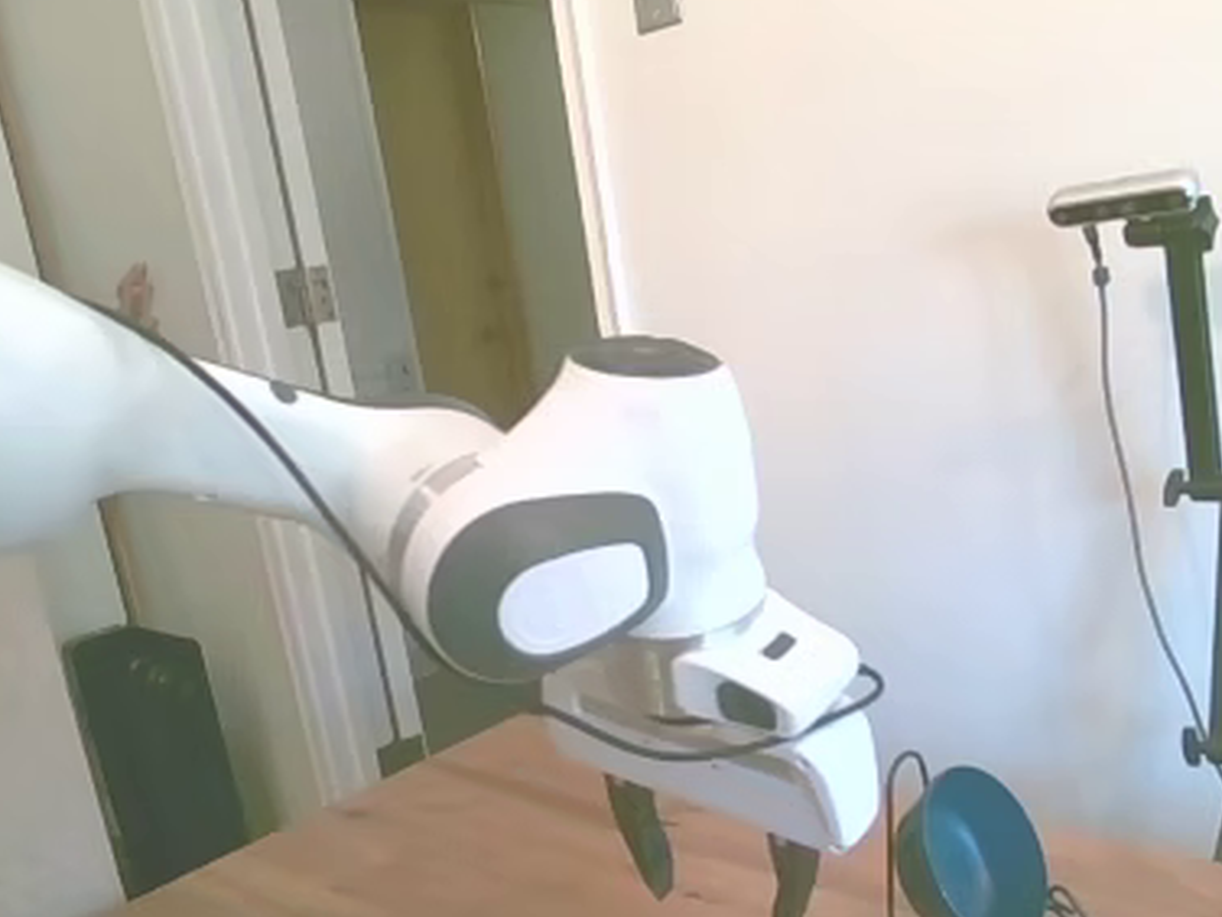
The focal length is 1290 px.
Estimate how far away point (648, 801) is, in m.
0.74
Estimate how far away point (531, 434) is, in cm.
56.0
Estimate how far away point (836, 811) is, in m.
0.63
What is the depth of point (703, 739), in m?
0.67
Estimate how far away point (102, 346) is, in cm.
45.2
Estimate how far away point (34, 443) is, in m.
0.42
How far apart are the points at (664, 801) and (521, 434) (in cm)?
27.5
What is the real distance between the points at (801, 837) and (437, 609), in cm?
24.1
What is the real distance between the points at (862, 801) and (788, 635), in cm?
9.1
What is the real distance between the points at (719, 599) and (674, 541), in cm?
4.3
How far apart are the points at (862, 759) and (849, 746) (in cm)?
1.4
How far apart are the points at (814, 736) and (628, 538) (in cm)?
14.0
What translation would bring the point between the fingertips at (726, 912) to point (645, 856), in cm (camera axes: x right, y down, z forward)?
-4.8, -3.2, 0.1
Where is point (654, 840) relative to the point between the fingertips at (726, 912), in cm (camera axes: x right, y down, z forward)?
-4.2, -4.3, -0.4
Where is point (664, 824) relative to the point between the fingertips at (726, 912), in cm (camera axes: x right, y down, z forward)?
-3.6, -5.1, 0.1
